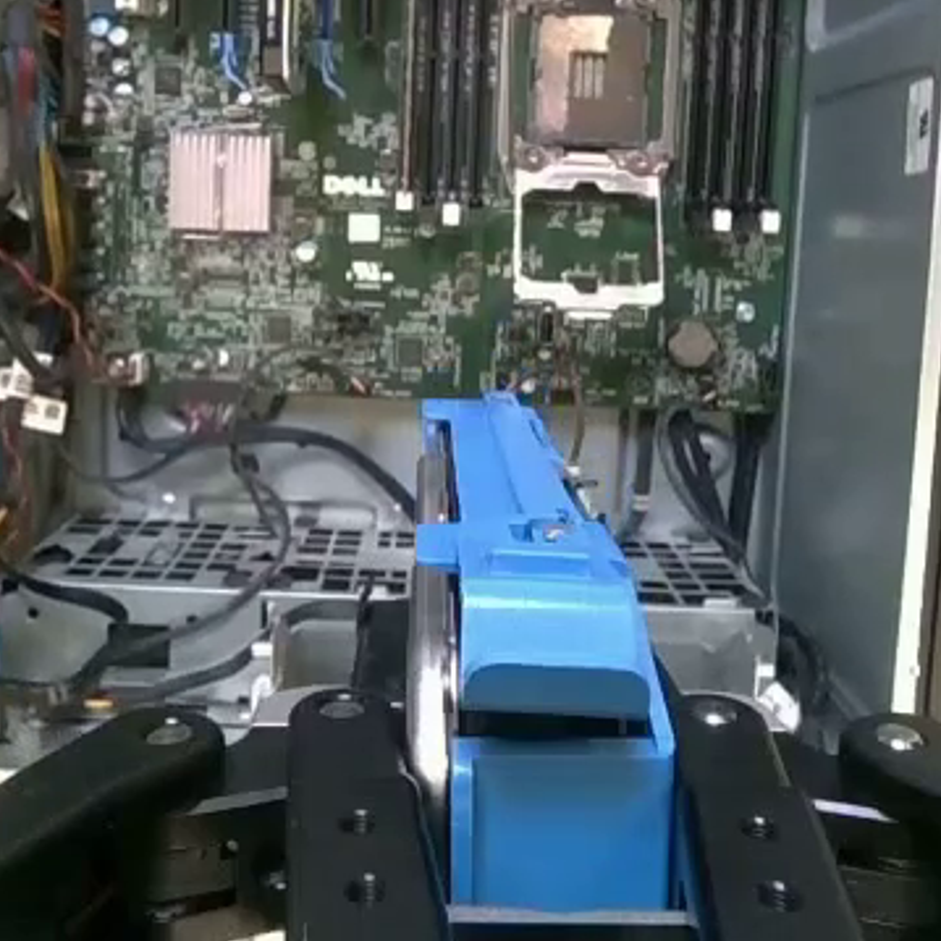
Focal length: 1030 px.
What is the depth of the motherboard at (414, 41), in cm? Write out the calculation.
Actual size ≈ 31.6 cm
Endpoints: (63, 26), (796, 59)
Apparent size = √((796 - 63)² + (59 - 26)²) = 734 px
Depth = focal length · actual size / apparent size = 1030 · 31.6 / 734 = 44.3 cm
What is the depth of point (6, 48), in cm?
41.1
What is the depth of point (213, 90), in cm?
44.8
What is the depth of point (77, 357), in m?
0.441
